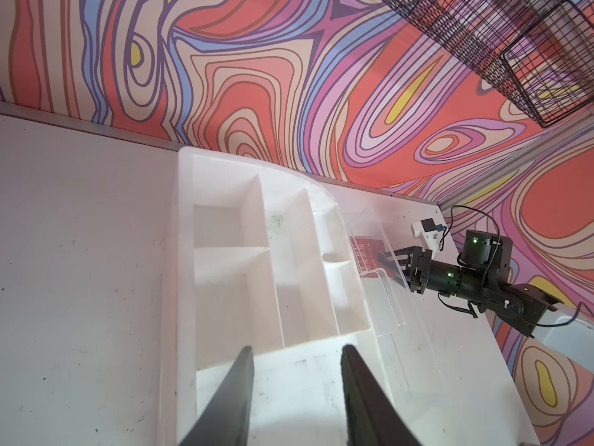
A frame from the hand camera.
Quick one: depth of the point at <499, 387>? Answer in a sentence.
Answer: From the lens, the point at <499, 387> is about 24.0 inches away.
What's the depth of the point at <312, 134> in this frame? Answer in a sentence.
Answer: Judging by eye, the point at <312, 134> is 21.7 inches from the camera.
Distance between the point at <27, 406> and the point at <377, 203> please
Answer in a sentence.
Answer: The distance from the point at <27, 406> to the point at <377, 203> is 28.0 inches.
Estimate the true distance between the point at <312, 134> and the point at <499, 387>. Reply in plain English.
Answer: Straight-line distance, the point at <312, 134> to the point at <499, 387>: 28.6 inches.
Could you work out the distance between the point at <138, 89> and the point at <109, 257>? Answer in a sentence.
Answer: The point at <138, 89> and the point at <109, 257> are 10.2 inches apart.
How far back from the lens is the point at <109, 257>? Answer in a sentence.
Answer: In camera coordinates, the point at <109, 257> has a depth of 13.9 inches.
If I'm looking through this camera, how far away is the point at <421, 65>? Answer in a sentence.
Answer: The point at <421, 65> appears at a camera distance of 17.9 inches.
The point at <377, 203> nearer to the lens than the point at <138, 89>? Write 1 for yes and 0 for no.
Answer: 0
